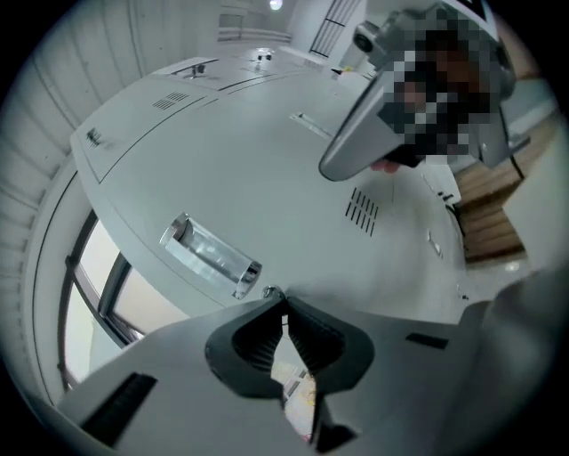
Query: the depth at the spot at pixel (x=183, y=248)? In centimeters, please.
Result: About 11.7cm
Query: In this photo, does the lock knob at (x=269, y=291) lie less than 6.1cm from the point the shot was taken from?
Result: No
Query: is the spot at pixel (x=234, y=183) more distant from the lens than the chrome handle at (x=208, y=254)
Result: Yes
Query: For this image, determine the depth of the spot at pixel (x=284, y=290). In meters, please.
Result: About 0.136m
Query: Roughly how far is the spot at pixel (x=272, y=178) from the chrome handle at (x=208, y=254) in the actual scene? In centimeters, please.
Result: About 12.0cm
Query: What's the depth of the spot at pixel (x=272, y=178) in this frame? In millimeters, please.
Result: About 170mm
